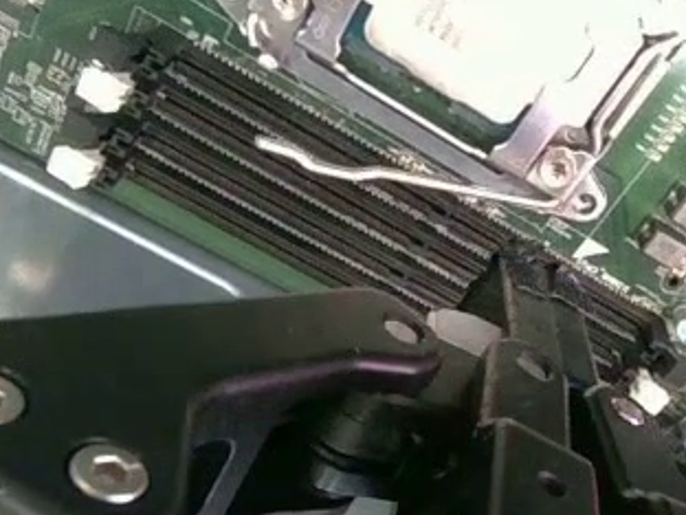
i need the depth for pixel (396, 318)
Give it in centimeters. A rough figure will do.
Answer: Approximately 11 cm
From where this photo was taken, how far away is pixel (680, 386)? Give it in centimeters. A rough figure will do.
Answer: Approximately 21 cm
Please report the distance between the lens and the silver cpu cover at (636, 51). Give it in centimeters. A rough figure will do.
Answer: Approximately 19 cm
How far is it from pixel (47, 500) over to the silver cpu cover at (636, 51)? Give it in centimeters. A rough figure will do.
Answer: Approximately 16 cm
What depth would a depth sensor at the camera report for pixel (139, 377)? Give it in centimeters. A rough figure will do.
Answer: Approximately 8 cm
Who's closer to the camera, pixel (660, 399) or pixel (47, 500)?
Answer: Pixel (47, 500)
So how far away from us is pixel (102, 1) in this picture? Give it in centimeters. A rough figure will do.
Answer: Approximately 20 cm
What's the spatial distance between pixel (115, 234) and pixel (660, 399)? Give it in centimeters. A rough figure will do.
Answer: Approximately 14 cm
